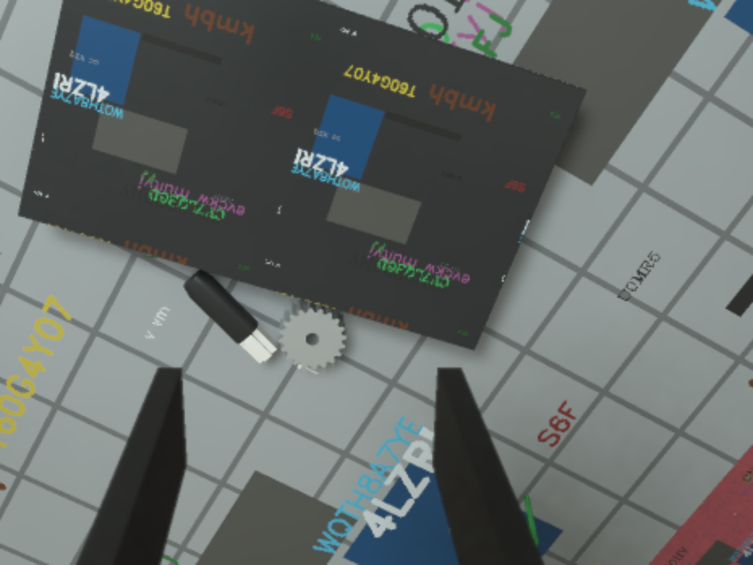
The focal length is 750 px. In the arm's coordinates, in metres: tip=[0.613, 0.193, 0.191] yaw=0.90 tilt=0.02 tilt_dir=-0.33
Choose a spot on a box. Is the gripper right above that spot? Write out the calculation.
Box: pixel (289, 140)
Going straight down, the gripper lands at: (305, 134)
Offset right in the image: about -0.007 m
Offset up in the image: about -0.001 m
Image right, in the arm's axes = (cos(yaw), sin(yaw)) = (cos(0.90), sin(0.90)) = (0.622, 0.783)
Image up, in the arm's axes = (-sin(yaw), cos(yaw)) = (-0.783, 0.622)
Move = offset right * image right + offset up * image up = -0.007 * (0.622, 0.783) + (-0.001) * (-0.783, 0.622) = (-0.004, -0.006) m
Target = tip + move = (0.613, 0.193) + (-0.004, -0.006) = (0.609, 0.187) m
Distance to move = sqrt((-0.004)^2 + (-0.006)^2) = 0.007 m
Lined up (within 0.02 m)? 0.007 < 0.02, so yes
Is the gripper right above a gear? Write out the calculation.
Gear: pixel (311, 334)
Going straight down, the gripper lands at: (305, 134)
Offset right in the image: about 0.004 m
Offset up in the image: about -0.104 m
Image right, in the arm's axes = (cos(yaw), sin(yaw)) = (cos(0.90), sin(0.90)) = (0.622, 0.783)
Image up, in the arm's axes = (-sin(yaw), cos(yaw)) = (-0.783, 0.622)
Move = offset right * image right + offset up * image up = 0.004 * (0.622, 0.783) + (-0.104) * (-0.783, 0.622) = (0.084, -0.062) m
Target = tip + move = (0.613, 0.193) + (0.084, -0.062) = (0.697, 0.131) m
Distance to move = sqrt(0.084^2 + (-0.062)^2) = 0.104 m
Lined up (within 0.02 m)? 0.104 >= 0.02, so no
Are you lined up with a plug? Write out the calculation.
Plug: pixel (230, 316)
Going straight down, the gripper lands at: (305, 134)
Offset right in the image: about -0.035 m
Offset up in the image: about -0.091 m
Image right, in the arm's axes = (cos(yaw), sin(yaw)) = (cos(0.90), sin(0.90)) = (0.622, 0.783)
Image up, in the arm's axes = (-sin(yaw), cos(yaw)) = (-0.783, 0.622)
Move = offset right * image right + offset up * image up = -0.035 * (0.622, 0.783) + (-0.091) * (-0.783, 0.622) = (0.049, -0.084) m
Target = tip + move = (0.613, 0.193) + (0.049, -0.084) = (0.662, 0.109) m
Distance to move = sqrt(0.049^2 + (-0.084)^2) = 0.097 m
Lined up (within 0.02 m)? 0.097 >= 0.02, so no
